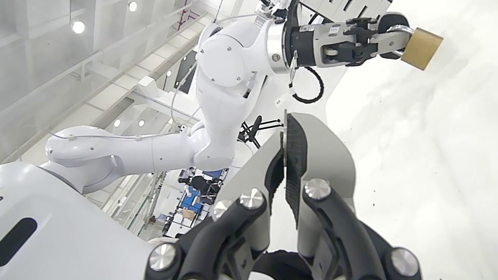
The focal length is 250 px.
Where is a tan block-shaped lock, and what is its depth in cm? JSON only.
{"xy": [422, 47], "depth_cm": 29.5}
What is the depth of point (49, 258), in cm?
29.9
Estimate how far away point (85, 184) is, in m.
0.48
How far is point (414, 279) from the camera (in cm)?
6.5
